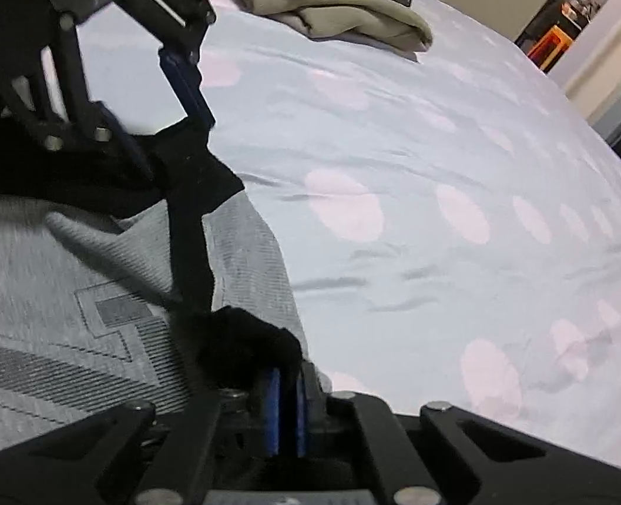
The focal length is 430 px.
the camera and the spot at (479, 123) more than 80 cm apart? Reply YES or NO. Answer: NO
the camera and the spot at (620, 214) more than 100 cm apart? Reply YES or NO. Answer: NO
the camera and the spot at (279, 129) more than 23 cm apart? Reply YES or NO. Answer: YES
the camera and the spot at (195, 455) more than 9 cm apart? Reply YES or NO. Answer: NO
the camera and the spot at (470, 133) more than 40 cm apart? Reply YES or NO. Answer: YES
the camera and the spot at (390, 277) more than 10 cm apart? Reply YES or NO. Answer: YES
